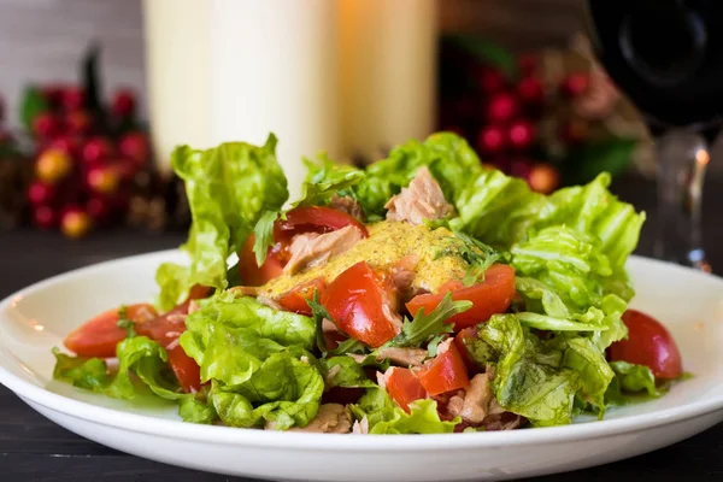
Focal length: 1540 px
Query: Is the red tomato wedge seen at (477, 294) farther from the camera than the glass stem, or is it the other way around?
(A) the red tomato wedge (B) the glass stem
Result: (B)
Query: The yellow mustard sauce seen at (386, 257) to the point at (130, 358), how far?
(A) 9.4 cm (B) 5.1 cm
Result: (A)
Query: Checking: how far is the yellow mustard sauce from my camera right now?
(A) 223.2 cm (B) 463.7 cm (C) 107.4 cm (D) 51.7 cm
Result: (D)
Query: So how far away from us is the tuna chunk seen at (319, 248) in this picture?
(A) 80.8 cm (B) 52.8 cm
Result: (B)
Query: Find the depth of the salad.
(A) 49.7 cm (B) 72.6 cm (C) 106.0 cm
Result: (A)
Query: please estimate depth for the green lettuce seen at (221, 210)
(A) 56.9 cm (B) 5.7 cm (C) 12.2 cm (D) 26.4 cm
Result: (A)
